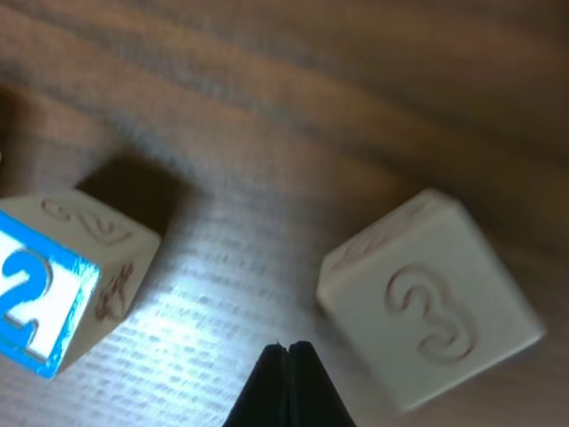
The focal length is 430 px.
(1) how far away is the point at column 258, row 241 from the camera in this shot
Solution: Approx. 0.111 m
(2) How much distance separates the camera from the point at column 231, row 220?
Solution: Approx. 0.111 m
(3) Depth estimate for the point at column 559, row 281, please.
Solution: Approx. 0.102 m
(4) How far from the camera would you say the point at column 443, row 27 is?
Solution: Approx. 0.098 m
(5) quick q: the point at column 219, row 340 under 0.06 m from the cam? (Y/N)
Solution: N
